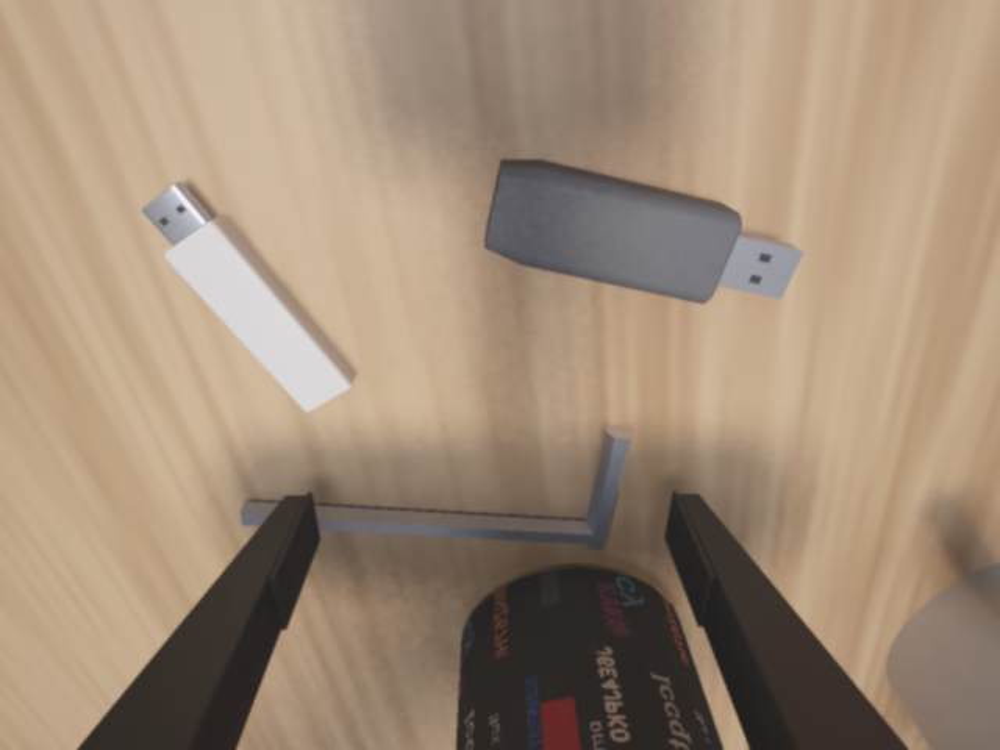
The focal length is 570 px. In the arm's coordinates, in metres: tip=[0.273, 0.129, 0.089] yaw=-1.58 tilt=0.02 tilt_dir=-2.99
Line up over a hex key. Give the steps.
Hex key: pixel (483, 521)
Spot straight below the gripper: (493, 486)
Offset right in the picture ≈ -0.002 m
Offset up in the picture ≈ -0.006 m
Picture right, in the arm's axes = (cos(yaw), sin(yaw)) = (cos(-1.58), sin(-1.58)) = (-0.009, -1.000)
Picture up, in the arm's axes = (-sin(yaw), cos(yaw)) = (1.000, -0.009)
Move = offset right * picture right + offset up * picture up = -0.002 * (-0.009, -1.000) + (-0.006) * (1.000, -0.009) = (-0.006, 0.002) m
Target = tip + move = (0.273, 0.129) + (-0.006, 0.002) = (0.267, 0.131) m
Length of the move = sqrt((-0.006)^2 + 0.002^2) = 0.006 m
Lined up already (within 0.02 m)? 0.006 < 0.02, so yes
